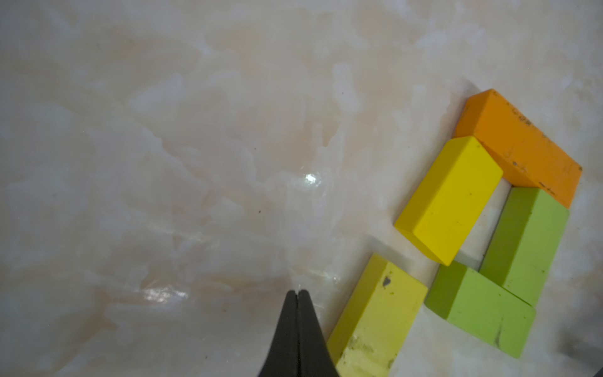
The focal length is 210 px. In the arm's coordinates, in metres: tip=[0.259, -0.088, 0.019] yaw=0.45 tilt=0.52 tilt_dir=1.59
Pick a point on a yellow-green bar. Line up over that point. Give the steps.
Yellow-green bar: pixel (379, 313)
Where the gripper would land: (293, 291)
Error right in the image ≈ 0.039 m
Error up in the image ≈ -0.008 m
Image right, in the arm's axes = (cos(yaw), sin(yaw)) = (cos(0.45), sin(0.45)) = (0.900, 0.435)
Image up, in the arm's axes = (-sin(yaw), cos(yaw)) = (-0.435, 0.900)
Move = error right · image right + error up · image up = 0.039 · (0.900, 0.435) + (-0.008) · (-0.435, 0.900) = (0.039, 0.010) m
Goal = tip + move = (0.259, -0.088) + (0.039, 0.010) = (0.298, -0.078) m
Length of the move = √(0.039² + 0.010²) = 0.040 m
Lined up before the move (within 0.02 m)? 0.040 ≥ 0.02, so no
